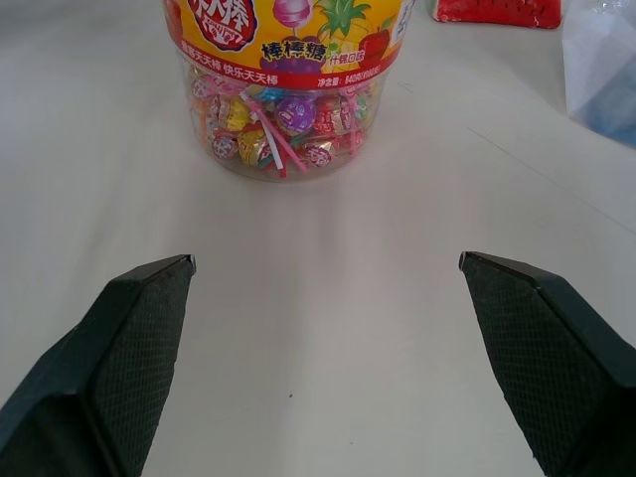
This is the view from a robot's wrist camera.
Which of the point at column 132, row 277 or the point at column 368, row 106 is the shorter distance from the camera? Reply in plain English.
The closer one is the point at column 132, row 277.
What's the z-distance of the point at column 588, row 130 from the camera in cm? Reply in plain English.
About 31.1 centimetres from the camera.
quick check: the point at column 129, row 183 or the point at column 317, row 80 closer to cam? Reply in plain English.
Going with the point at column 317, row 80.
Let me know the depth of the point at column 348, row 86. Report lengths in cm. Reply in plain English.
Approximately 19.8 centimetres.
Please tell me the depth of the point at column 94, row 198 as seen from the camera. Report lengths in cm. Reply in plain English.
Approximately 22.2 centimetres.
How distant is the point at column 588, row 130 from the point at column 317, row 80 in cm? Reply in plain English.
Around 25.3 centimetres.
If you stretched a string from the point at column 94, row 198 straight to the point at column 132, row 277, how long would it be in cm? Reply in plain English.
Approximately 17.3 centimetres.
